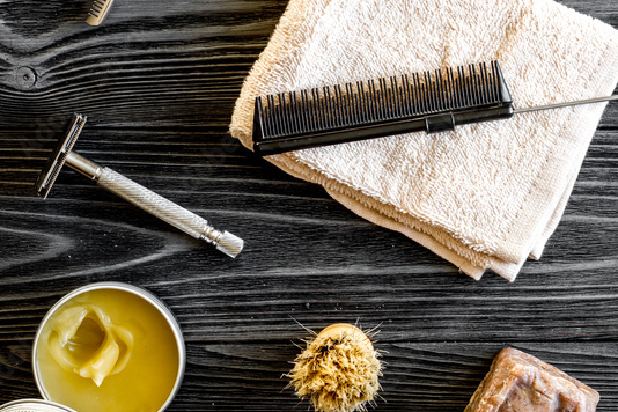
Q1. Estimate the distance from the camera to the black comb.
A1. ~17.3 inches.

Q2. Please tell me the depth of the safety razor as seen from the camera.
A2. ~17.7 inches.

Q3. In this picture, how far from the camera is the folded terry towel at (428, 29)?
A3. ~17.8 inches.

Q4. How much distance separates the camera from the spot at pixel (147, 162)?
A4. ~18.4 inches.

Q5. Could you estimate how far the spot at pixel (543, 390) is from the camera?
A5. ~17.4 inches.

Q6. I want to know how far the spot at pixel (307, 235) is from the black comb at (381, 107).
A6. ~3.1 inches.

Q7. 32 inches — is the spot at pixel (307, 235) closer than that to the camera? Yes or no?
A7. Yes.

